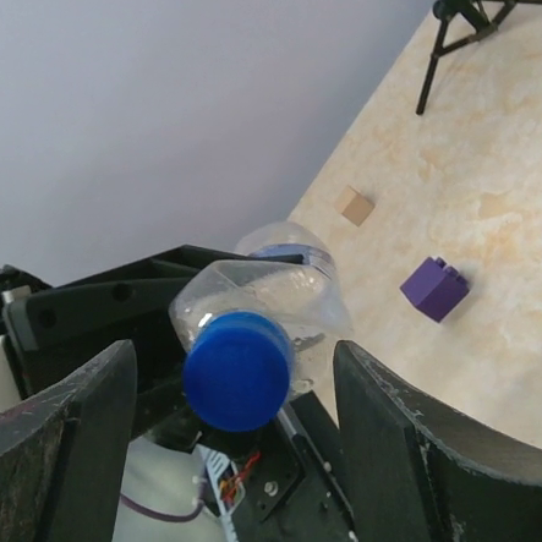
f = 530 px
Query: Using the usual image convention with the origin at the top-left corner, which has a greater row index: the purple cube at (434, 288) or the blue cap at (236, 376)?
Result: the blue cap
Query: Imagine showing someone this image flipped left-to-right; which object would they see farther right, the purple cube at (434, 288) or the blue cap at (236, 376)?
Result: the blue cap
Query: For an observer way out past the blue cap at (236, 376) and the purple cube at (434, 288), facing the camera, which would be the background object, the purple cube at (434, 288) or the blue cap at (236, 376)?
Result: the blue cap
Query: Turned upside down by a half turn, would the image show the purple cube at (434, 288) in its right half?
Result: no
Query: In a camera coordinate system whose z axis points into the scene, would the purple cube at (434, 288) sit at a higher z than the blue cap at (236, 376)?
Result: yes
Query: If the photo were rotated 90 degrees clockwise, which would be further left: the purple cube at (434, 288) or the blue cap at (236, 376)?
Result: the blue cap
